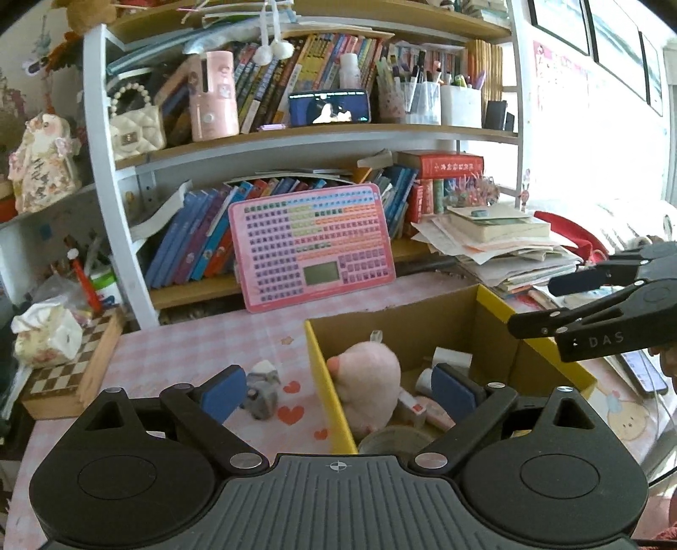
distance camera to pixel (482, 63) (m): 0.596
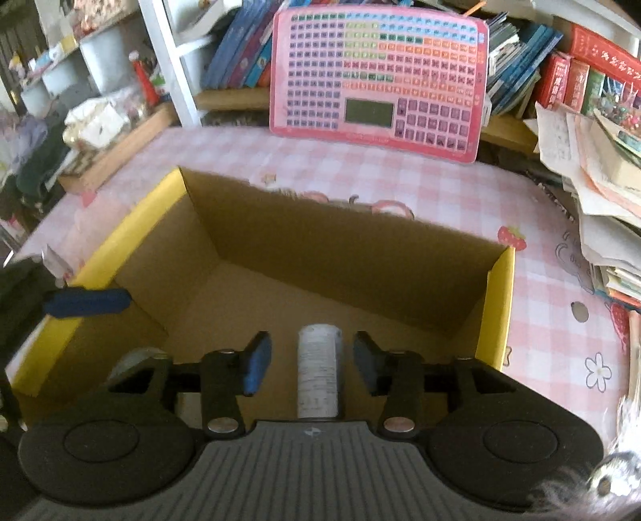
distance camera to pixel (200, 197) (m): 0.228
